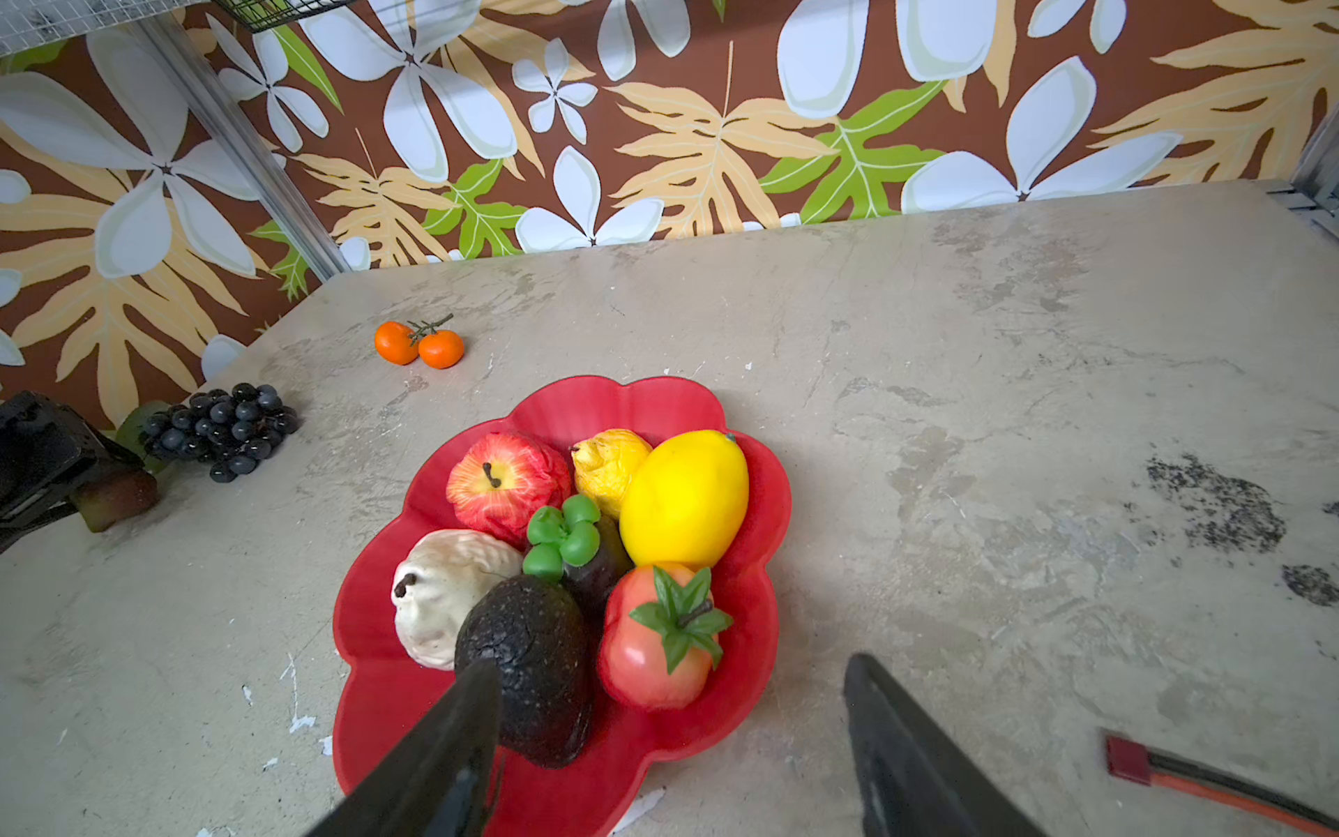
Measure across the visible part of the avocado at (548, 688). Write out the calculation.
Physical span ≈ 7.9 cm
Endpoints: (489, 591), (583, 745)
Span in the image = √((583 − 489)² + (745 − 591)²) = 180 px
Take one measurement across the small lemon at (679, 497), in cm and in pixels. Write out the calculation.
Physical span ≈ 6.6 cm
Endpoints: (625, 494), (748, 503)
Span in the image = √((748 − 625)² + (503 − 494)²) = 123 px
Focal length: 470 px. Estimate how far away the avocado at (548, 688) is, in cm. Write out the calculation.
Distance = focal length × physical span / span in the image = 470 × 7.9 / 180 = 20.6 cm
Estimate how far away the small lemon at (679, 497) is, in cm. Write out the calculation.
Distance = focal length × physical span / span in the image = 470 × 6.6 / 123 = 25.2 cm
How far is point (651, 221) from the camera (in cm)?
61.6
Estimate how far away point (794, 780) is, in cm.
20.7
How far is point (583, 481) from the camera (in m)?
0.29
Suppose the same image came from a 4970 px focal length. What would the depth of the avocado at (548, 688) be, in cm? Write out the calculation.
Distance = focal length × physical span / span in the image = 4970 × 7.9 / 180 = 218.1 cm
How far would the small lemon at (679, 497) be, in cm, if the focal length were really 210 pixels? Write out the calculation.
Distance = focal length × physical span / span in the image = 210 × 6.6 / 123 = 11.3 cm
